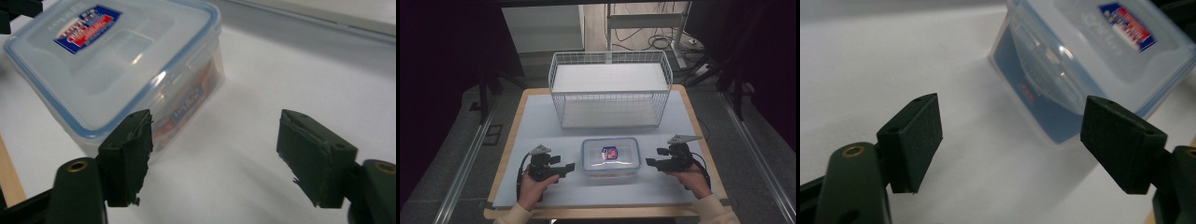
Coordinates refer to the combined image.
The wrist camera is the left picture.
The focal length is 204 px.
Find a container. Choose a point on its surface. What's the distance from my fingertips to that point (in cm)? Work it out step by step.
Where the fingertips would meet: at (213, 123), depth ~ 11.2 cm
Container: at (117, 60), depth ~ 14.0 cm
Forward = object depth - fingertip depth = 14.0 - 11.2 = 2.8 cm
Right of the fingertips ~ -6.4 cm
Down from the fingertips ~ -4.2 cm
Total distance = sqrt(forward**2 + right**2 + down**2) = sqrt(2.8**2 + (-6.4)**2 + (-4.2)**2) = 8.2 cm
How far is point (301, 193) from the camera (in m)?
0.135
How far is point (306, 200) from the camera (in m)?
0.133
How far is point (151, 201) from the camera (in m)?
0.156
